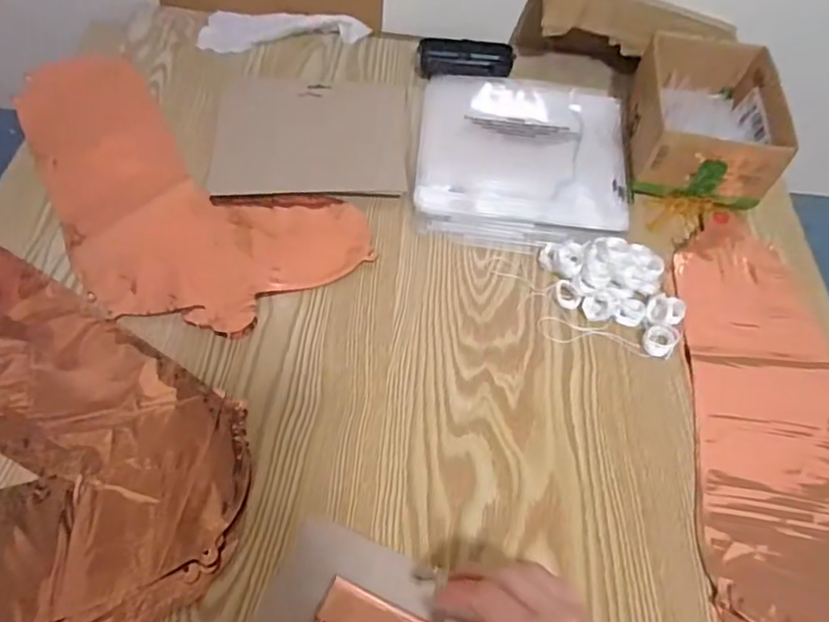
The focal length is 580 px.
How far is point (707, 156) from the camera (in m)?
0.570
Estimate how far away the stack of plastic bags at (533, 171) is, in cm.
59.4
